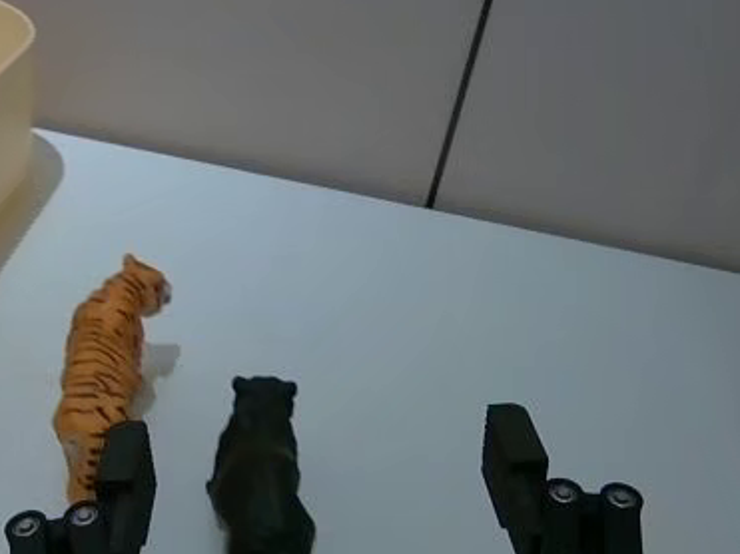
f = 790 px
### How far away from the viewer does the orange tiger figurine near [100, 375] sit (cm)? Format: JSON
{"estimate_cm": 24.5}

